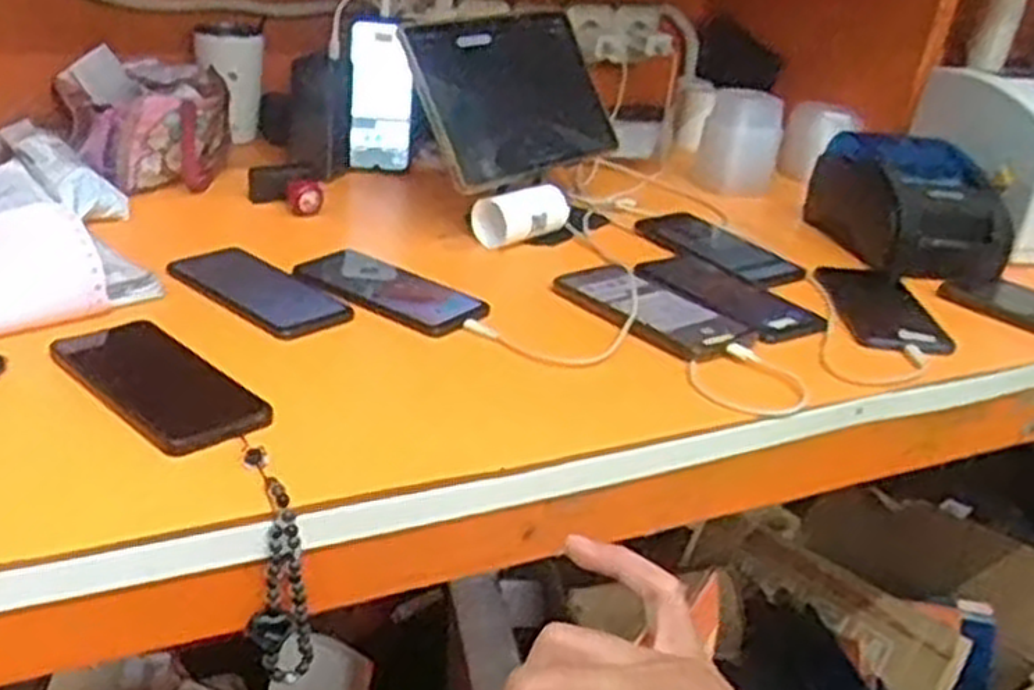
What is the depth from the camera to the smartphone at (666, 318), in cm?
83.6
